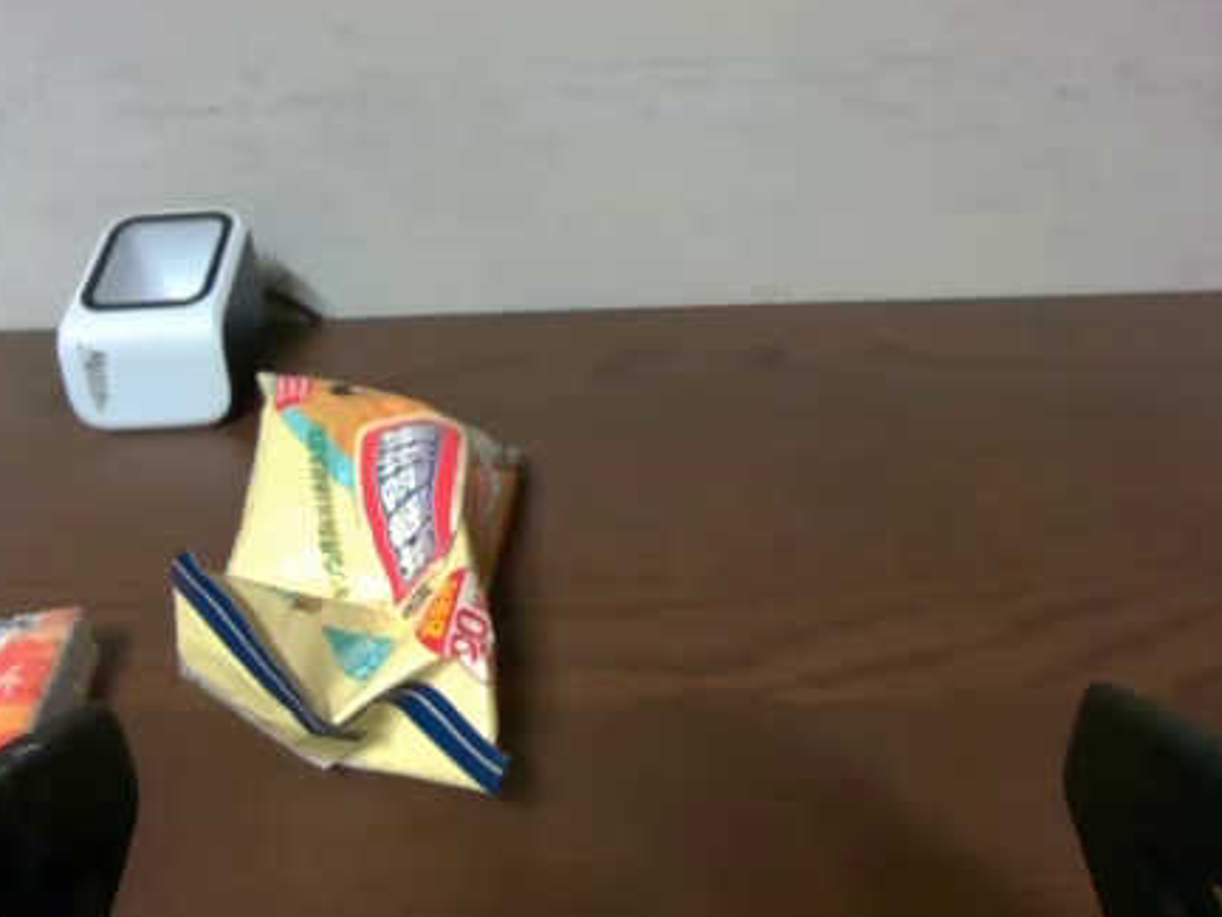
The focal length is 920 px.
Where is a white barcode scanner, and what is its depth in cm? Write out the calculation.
Location: (162, 314)
Edges: (61, 326), (261, 314)
Span in pixels = sqrt((261 - 61)**2 + (326 - 314)**2) = 200 px
Actual span ~ 10.4 cm
Distance = focal length * actual span / span in pixels = 920 * 10.4 / 200 = 47.8 cm
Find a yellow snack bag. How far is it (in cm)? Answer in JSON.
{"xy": [340, 633], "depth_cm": 28.8}
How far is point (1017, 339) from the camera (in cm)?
54.4
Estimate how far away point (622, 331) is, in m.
0.582
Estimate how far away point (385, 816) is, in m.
0.282
